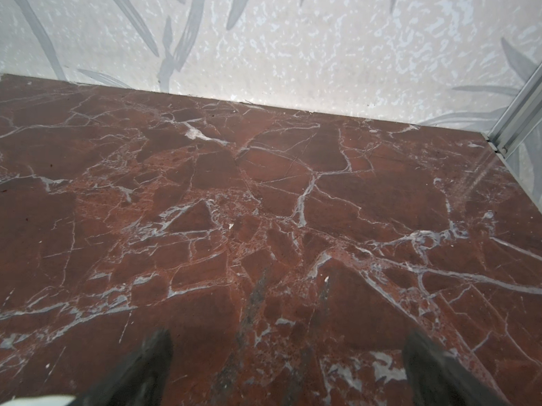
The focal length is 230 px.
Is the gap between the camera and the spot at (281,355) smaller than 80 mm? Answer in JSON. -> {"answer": false}
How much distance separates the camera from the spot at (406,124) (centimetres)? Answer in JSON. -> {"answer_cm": 36.5}
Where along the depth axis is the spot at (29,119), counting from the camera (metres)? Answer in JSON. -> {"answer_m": 0.351}
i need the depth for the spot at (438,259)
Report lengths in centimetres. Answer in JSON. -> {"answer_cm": 21.1}
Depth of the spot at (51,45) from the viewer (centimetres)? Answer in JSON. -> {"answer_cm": 44.0}
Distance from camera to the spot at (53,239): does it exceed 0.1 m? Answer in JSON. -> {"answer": true}
